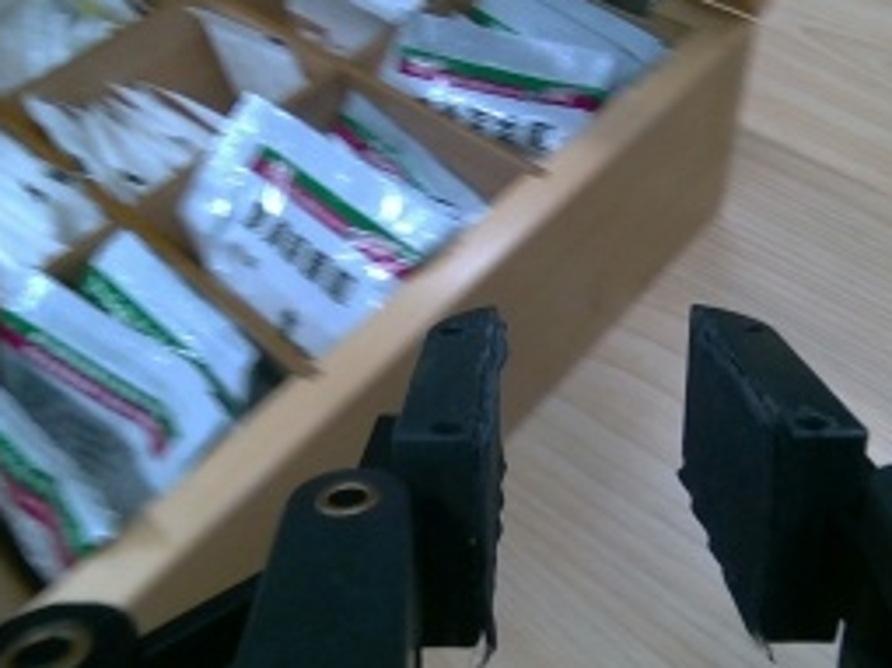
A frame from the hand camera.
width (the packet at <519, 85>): 27 mm
